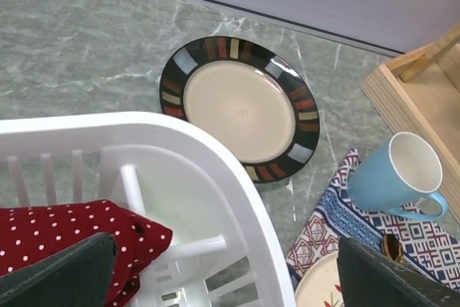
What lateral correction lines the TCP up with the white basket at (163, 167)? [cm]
left by 6.2 centimetres
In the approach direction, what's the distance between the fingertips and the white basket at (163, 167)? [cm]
15.2 centimetres
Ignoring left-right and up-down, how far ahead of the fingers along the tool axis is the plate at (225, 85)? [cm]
37.6 centimetres
